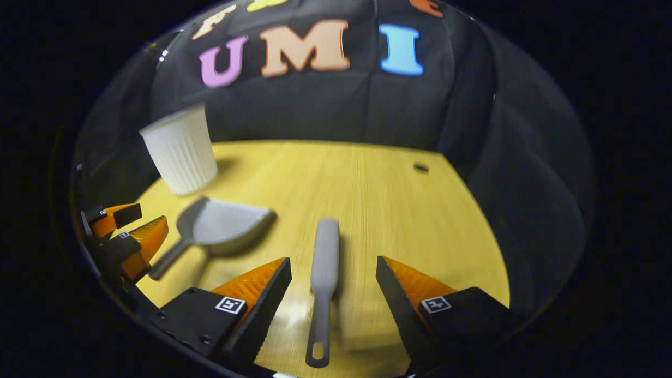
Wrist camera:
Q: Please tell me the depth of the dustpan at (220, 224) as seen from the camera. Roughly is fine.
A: Around 11 inches.
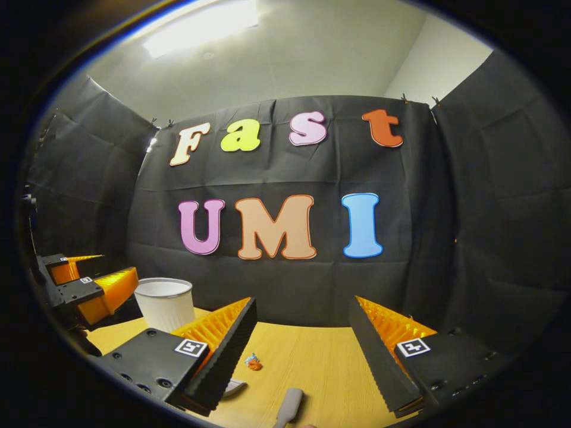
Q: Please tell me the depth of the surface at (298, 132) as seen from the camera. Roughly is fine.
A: Around 36 inches.
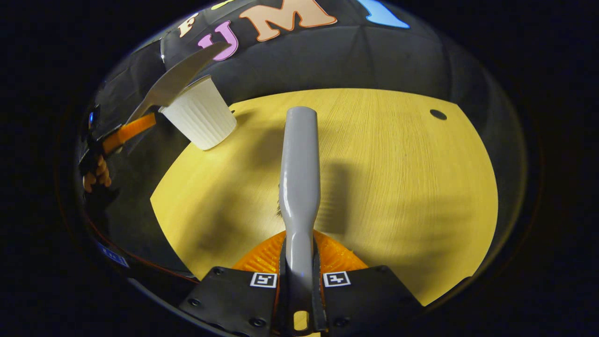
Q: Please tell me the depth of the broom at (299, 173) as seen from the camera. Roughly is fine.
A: Around 4 inches.
